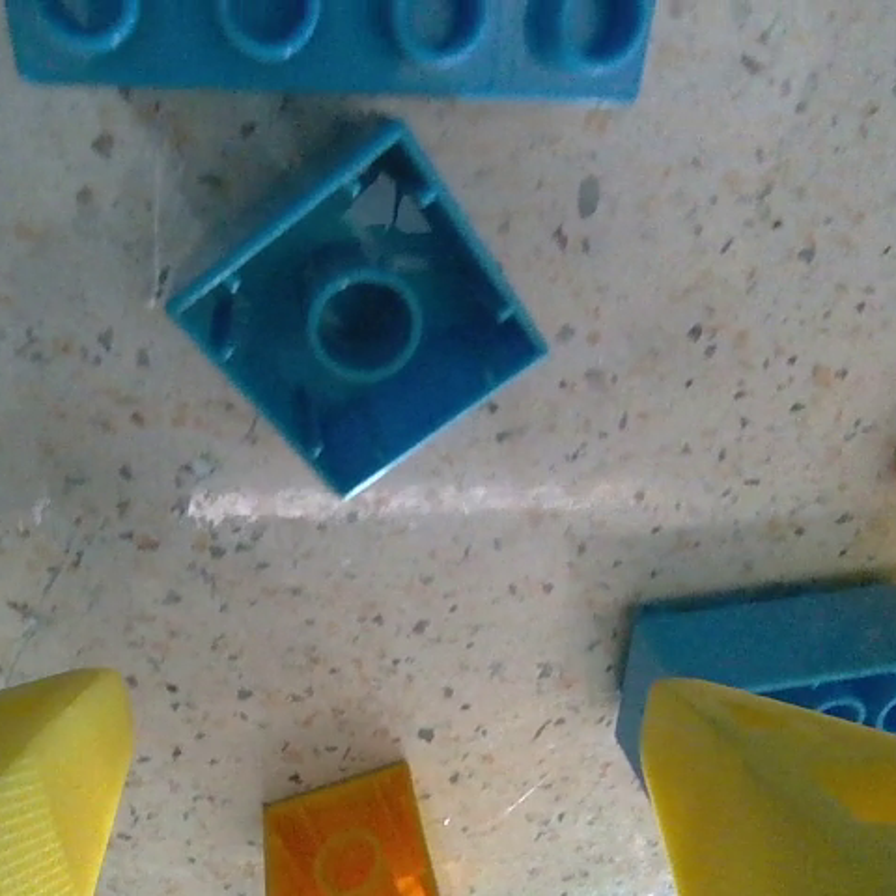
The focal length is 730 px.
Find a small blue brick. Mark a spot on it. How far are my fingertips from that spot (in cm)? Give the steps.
Where the fingertips would meet: pixel (384, 714), depth ≈ 9.3 cm
Small blue brick: pixel (361, 316), depth ≈ 9.0 cm
Forward = object depth - fingertip depth = 9.0 - 9.3 = -0.3 cm
Right of the fingertips ≈ -0.3 cm
Down from the fingertips ≈ -5.0 cm
Straight-line distance = √(forward² + right² + down²) = √((-0.3)² + (-0.3)² + (-5.0)²) = 5.0 cm
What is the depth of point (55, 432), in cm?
10.5
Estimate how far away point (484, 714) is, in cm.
14.6
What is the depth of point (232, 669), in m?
0.131
